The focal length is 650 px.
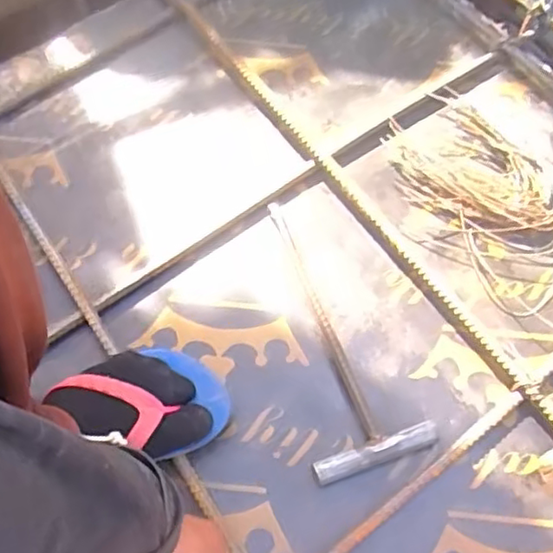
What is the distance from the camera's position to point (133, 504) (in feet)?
1.24

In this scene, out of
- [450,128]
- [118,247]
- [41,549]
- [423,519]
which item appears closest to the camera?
[41,549]

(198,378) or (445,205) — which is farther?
(445,205)

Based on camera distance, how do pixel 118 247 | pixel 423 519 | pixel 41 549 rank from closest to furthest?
pixel 41 549 → pixel 423 519 → pixel 118 247

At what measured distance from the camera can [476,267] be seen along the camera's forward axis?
2.210 ft

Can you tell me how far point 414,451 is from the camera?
58.9cm

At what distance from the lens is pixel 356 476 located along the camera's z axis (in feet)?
1.90

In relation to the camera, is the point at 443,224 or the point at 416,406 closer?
the point at 416,406

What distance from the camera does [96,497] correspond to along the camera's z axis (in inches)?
13.87

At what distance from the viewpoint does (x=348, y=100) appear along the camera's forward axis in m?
0.77

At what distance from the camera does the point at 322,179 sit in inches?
28.02

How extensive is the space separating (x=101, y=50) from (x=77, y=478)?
61.2cm

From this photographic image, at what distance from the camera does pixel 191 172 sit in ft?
2.34

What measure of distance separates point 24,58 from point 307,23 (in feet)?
1.14

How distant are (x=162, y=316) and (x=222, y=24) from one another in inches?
15.78

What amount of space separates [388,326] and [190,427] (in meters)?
0.22

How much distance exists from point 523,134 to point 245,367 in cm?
41.2

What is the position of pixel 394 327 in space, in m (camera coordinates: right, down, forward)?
(0.117, 0.050, 0.646)

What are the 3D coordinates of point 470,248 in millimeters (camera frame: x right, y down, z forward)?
(202, -29, 682)

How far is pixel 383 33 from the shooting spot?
81.9 cm

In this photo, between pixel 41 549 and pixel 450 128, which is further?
pixel 450 128

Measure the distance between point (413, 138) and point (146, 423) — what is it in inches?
17.11

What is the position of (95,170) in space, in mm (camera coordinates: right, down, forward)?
(-199, -117, 722)
